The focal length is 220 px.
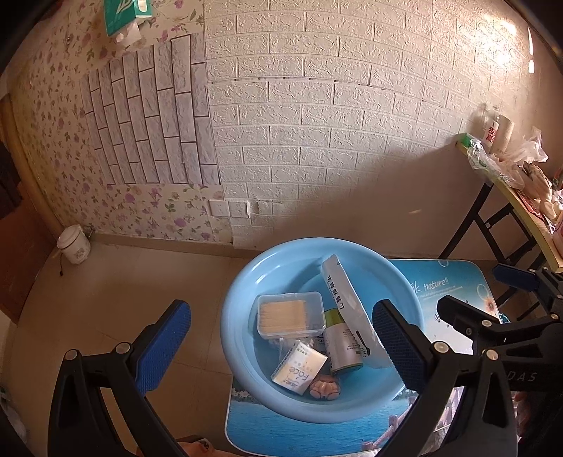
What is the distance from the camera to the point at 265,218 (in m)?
0.924

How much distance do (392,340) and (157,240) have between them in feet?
4.153

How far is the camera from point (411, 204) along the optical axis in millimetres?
785

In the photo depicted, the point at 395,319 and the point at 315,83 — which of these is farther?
the point at 315,83

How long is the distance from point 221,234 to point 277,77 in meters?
0.738

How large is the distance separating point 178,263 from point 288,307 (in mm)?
1006

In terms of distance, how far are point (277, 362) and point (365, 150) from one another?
26.72 inches

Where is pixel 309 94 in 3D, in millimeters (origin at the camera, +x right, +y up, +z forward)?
(87, 436, 542)

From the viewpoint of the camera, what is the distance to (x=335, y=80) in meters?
0.499

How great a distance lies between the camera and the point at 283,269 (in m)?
0.319

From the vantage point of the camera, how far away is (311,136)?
646 mm

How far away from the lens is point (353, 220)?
0.884 metres

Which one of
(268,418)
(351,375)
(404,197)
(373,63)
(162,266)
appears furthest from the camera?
(162,266)

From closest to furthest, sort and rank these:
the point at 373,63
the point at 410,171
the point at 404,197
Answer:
the point at 373,63 → the point at 410,171 → the point at 404,197

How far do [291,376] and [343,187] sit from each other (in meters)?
0.695

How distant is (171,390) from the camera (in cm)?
68.6

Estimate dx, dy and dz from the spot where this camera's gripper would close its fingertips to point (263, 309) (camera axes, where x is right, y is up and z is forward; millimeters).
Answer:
(-25, -66, 167)

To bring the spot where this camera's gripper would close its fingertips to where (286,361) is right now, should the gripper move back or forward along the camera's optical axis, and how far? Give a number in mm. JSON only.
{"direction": "forward", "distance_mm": 104}

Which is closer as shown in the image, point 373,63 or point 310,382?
point 310,382

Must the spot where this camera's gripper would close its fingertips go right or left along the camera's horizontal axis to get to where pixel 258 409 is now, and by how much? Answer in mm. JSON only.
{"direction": "left", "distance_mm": 31}

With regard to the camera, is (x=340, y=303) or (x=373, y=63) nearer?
(x=340, y=303)

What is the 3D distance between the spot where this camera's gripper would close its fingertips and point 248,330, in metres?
0.163

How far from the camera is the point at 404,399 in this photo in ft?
0.715

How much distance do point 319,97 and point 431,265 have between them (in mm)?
557

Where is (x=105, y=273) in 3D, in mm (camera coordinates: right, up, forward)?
(-1118, -221, 1026)

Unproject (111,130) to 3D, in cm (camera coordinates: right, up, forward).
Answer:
(-71.6, 45.9, 61.7)

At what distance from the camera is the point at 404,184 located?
2.375 feet
